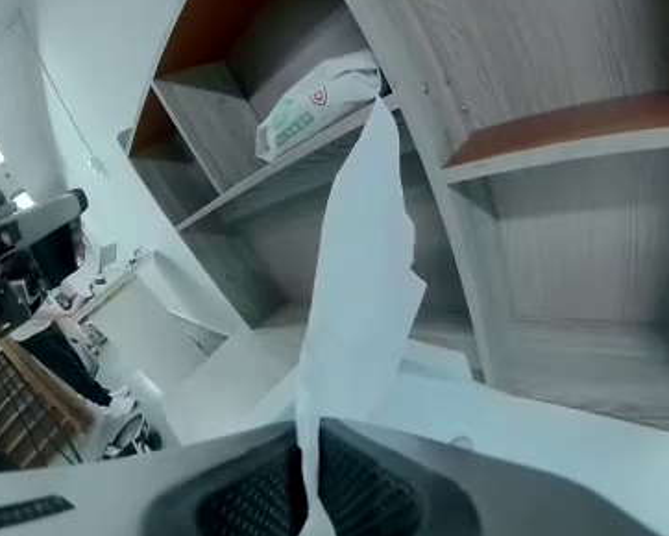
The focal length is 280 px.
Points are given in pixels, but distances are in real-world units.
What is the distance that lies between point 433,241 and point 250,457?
383mm

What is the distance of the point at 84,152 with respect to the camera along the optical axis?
1.24m

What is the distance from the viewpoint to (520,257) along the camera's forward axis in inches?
13.02

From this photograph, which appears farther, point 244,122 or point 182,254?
point 182,254

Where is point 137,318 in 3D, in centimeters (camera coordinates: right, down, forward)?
(-84.0, 21.5, 102.4)

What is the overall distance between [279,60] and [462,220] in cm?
34.2

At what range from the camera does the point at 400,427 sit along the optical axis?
32.3 cm

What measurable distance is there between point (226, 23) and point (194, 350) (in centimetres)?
132.5

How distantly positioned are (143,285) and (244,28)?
113.3 cm

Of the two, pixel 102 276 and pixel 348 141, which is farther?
pixel 102 276

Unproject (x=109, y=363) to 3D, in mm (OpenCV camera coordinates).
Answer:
(-2591, 1097, 2570)

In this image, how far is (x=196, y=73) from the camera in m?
0.36

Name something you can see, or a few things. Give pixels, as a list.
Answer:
- sheet (361, 263)

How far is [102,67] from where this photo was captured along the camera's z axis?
1.990 feet

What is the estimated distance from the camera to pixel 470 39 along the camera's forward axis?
8.58 inches

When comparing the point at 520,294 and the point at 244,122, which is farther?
the point at 244,122

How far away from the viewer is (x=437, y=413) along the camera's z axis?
0.32 m

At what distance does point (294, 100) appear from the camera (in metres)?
0.26
